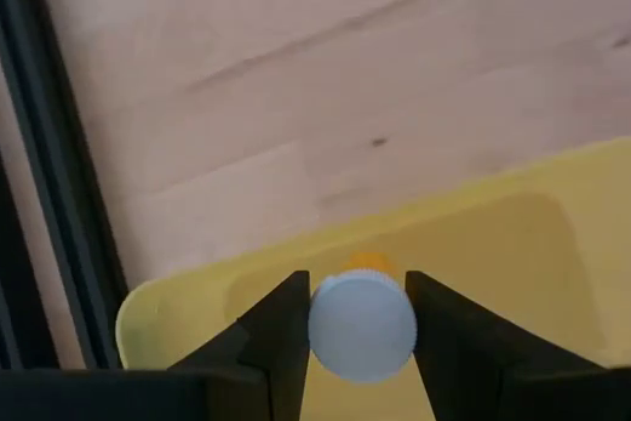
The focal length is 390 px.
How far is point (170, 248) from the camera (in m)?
0.20
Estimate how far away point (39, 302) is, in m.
0.21
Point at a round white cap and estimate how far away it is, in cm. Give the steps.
Location: (362, 326)
Opposite edges: (362, 269), (362, 381)
Apparent size = 381 - 269 = 112 px
Physical size ≈ 2.7 cm
Distance from the camera = focal length · physical size / apparent size = 390 · 2.7 / 112 = 9.4 cm
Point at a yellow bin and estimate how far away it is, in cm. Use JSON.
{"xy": [564, 240], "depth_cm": 17.2}
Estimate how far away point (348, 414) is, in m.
0.19
